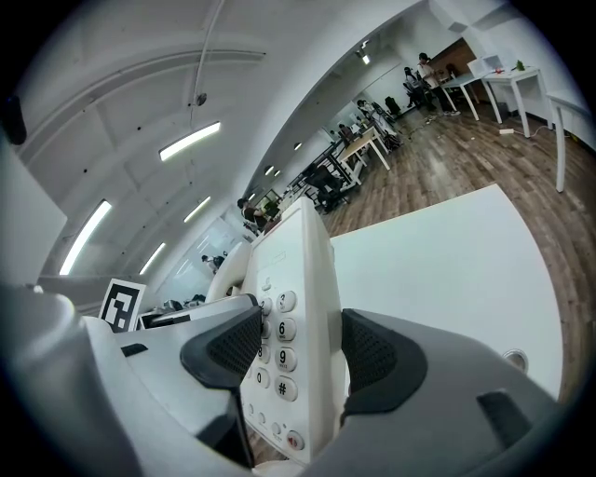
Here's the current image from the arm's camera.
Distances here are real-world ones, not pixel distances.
The spot at pixel [223, 231] and the spot at pixel [223, 192] sit about 5.3 feet from each other.
Taking depth into account, the spot at pixel [413, 144] and the spot at pixel [250, 175] are 15.0 feet apart.
The camera sees the spot at pixel [223, 192] at a depth of 17.0 feet.
A straight line from the spot at pixel [185, 298] to the spot at pixel [216, 170] would be 15.9 feet long.
The range from the camera to the spot at pixel [216, 170] is 14.4 feet.
From the lens, the spot at pixel [185, 298] is about 13.7 feet away.
